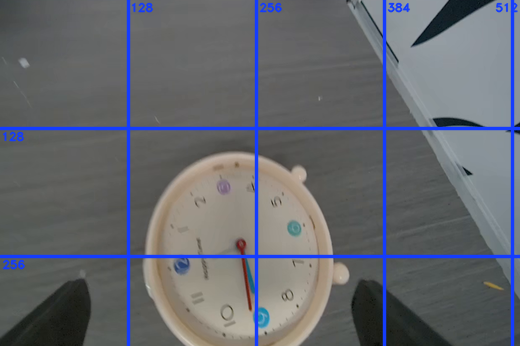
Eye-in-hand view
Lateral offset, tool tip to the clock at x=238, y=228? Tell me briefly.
Something like 0.4 cm to the right.

